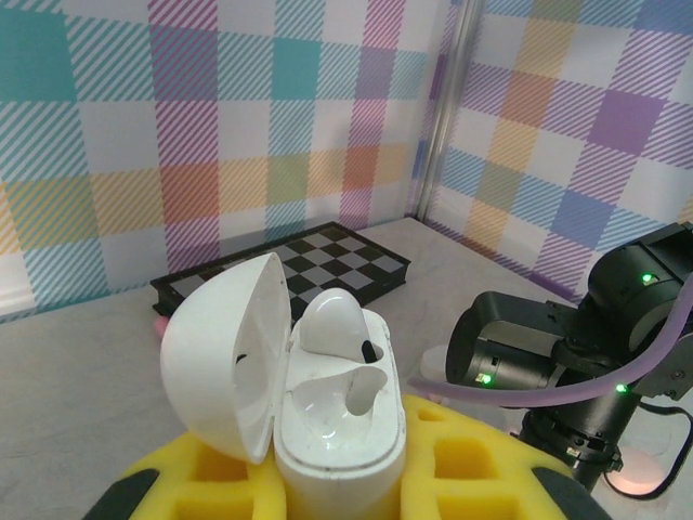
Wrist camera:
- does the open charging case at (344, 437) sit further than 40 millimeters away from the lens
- yes
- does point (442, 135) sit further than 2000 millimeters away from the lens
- no
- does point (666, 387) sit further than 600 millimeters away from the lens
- no
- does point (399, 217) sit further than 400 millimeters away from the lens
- yes
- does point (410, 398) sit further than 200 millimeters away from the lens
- no
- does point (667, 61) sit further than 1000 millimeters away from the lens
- no
